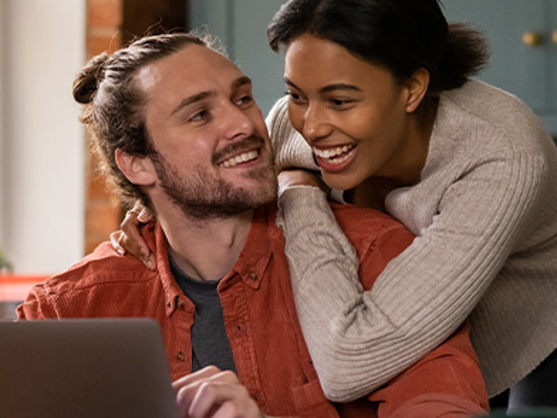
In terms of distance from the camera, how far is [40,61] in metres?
3.93

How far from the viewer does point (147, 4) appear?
3.94m

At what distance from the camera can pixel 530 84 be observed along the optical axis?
3.74m

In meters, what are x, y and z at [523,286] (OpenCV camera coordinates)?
(0.39, 0.12, 2.20)

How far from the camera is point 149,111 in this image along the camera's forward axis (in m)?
2.01

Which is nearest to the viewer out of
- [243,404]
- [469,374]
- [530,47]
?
[243,404]

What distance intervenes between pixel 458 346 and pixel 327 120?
1.30ft

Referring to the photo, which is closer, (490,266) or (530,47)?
(490,266)

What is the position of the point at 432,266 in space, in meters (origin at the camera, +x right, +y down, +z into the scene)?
(0.19, 0.07, 1.70)

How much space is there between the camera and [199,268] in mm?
1930

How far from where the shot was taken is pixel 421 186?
1.97 meters

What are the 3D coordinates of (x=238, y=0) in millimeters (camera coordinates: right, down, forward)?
(-117, -599, 4026)

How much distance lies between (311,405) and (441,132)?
466mm

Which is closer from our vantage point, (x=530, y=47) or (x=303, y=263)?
(x=303, y=263)

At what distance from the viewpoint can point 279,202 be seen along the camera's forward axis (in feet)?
6.30

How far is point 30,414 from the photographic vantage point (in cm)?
132

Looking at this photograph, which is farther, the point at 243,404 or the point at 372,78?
the point at 372,78

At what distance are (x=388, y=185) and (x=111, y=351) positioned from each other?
3.16 ft

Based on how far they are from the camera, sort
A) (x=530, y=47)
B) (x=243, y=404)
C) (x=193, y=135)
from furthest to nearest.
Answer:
1. (x=530, y=47)
2. (x=193, y=135)
3. (x=243, y=404)

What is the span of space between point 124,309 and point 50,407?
23.1 inches

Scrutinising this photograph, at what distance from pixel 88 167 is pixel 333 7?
6.69 ft

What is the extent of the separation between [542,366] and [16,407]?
1200 millimetres

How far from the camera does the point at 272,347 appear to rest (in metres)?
1.79
